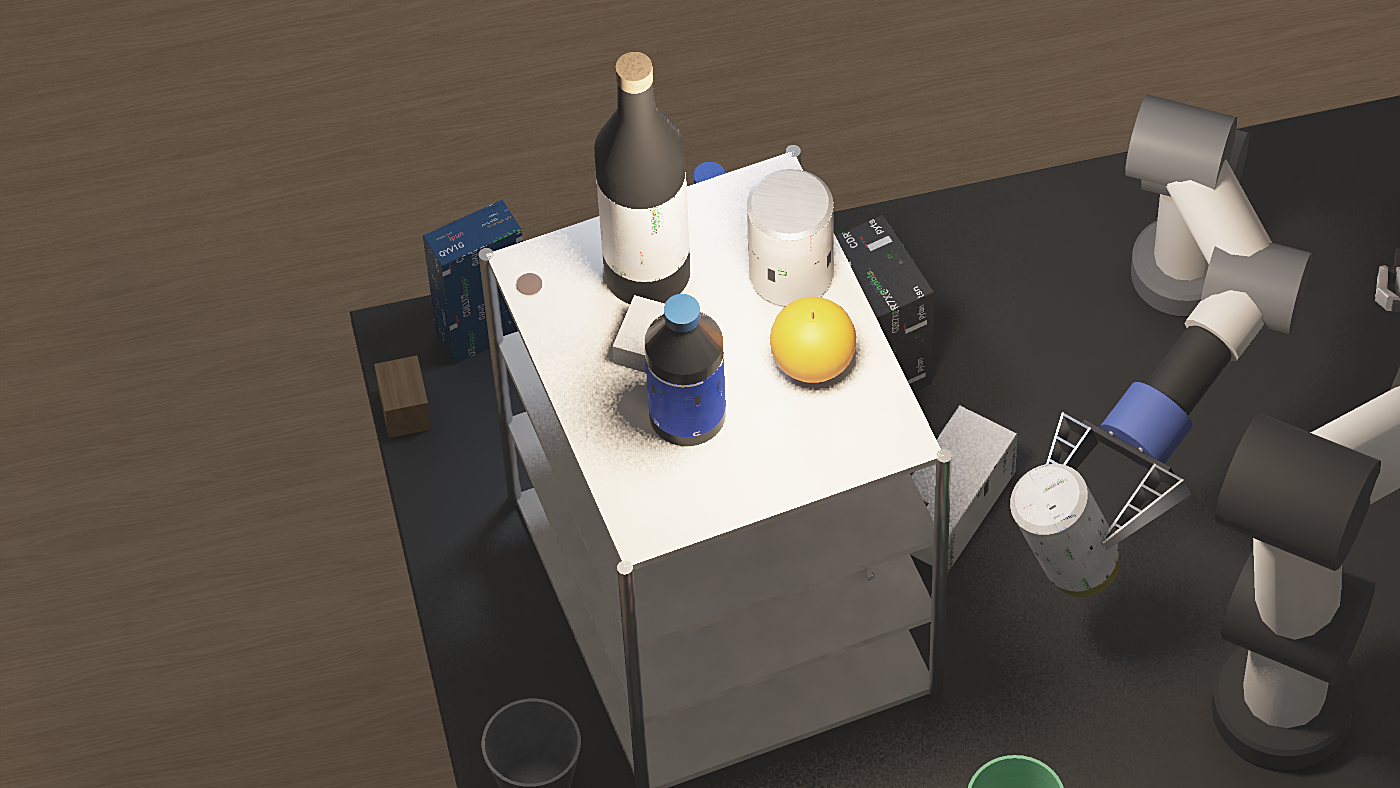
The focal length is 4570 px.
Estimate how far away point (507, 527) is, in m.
4.349
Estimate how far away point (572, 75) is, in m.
5.805
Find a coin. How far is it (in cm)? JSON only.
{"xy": [529, 284], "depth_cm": 399.1}
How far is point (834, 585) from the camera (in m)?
4.138
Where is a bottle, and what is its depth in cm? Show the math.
Position in the image: (685, 373)
Edges: (646, 371), (723, 368)
Size in pixels = sqrt((723 - 646)^2 + (371 - 368)^2) = 77 px
Real size ≈ 6.4 cm
Distance from the camera = focal length * real size / size in pixels = 4570 * 6.4 / 77 = 379.8 cm
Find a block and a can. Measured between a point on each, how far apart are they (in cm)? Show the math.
Block: at (403, 396), depth ≈ 437.4 cm
Can: at (790, 236), depth ≈ 388.2 cm
Offset in the image plane ≈ 38.5 cm
Depth offset = 437.4 - 388.2 = 49.2 cm
Distance = sqrt(offset in the image plane^2 + depth offset^2) = sqrt(38.5^2 + 49.2^2) = 62.5 cm
